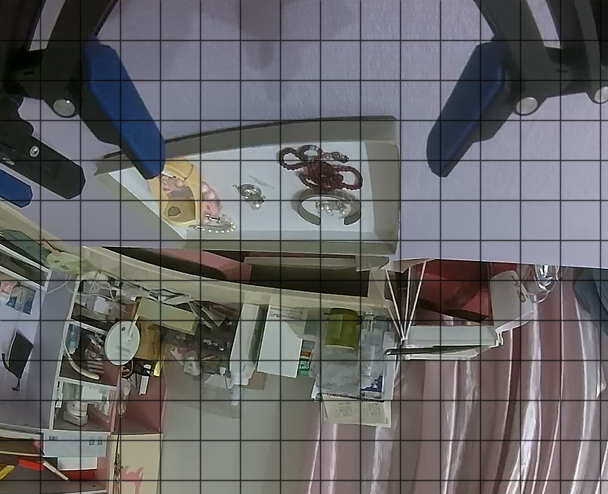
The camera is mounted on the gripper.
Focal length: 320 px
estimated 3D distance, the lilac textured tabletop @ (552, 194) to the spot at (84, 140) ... 48 centimeters.
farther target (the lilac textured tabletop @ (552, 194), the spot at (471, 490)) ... The spot at (471, 490).
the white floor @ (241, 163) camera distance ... 29 centimeters.
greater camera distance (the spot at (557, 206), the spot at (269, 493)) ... The spot at (269, 493).
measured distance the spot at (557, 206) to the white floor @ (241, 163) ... 33 centimeters.
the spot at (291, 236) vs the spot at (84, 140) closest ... The spot at (84, 140).
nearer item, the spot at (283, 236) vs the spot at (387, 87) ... The spot at (387, 87).
